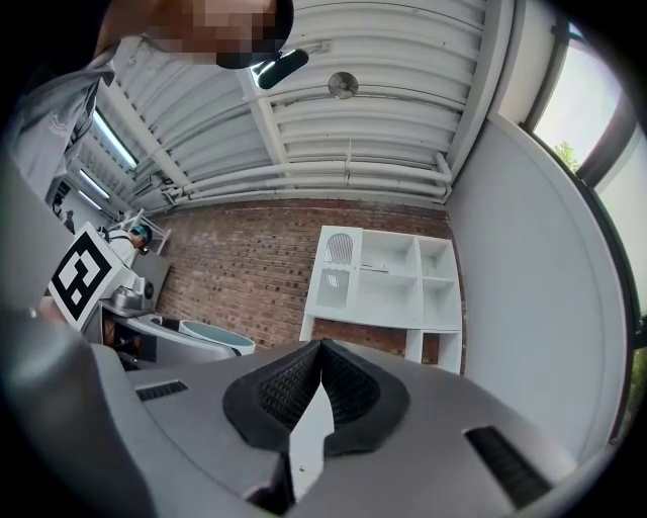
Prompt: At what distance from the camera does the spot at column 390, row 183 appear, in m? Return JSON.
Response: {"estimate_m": 1.286}

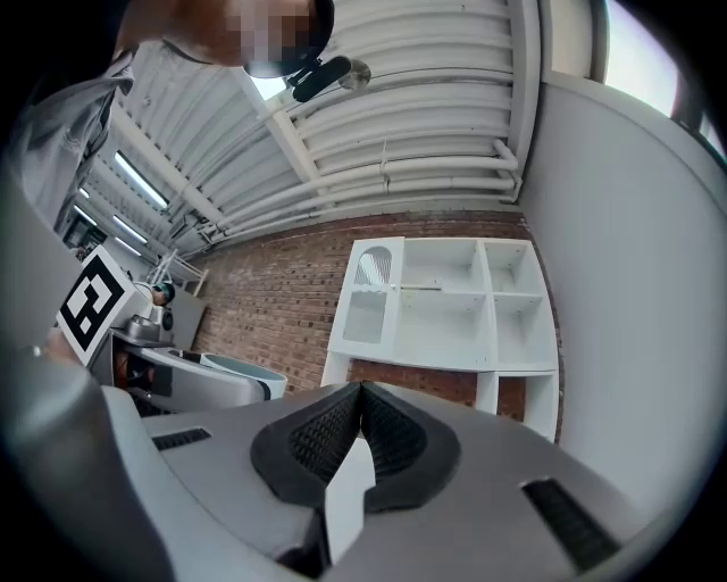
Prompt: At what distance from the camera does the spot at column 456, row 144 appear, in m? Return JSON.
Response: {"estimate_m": 1.074}

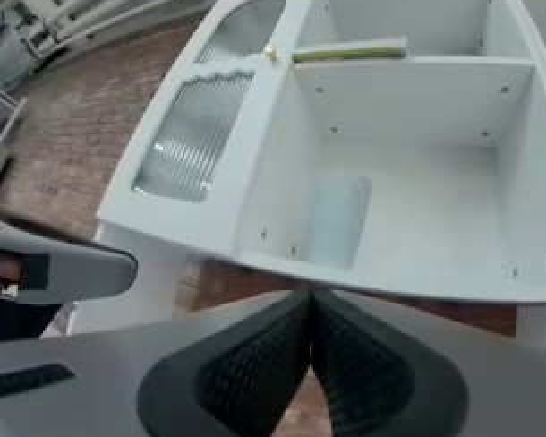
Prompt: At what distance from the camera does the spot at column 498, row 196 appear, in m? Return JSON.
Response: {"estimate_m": 0.417}

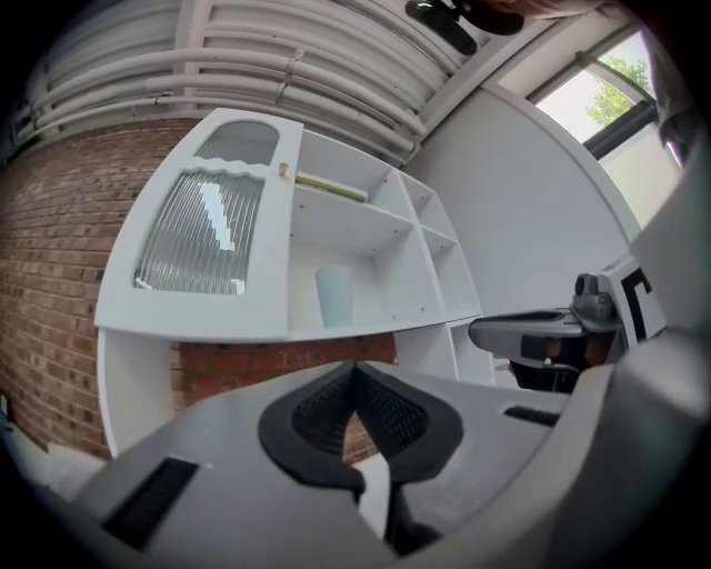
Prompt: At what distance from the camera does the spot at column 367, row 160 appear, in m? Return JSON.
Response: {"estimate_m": 0.574}

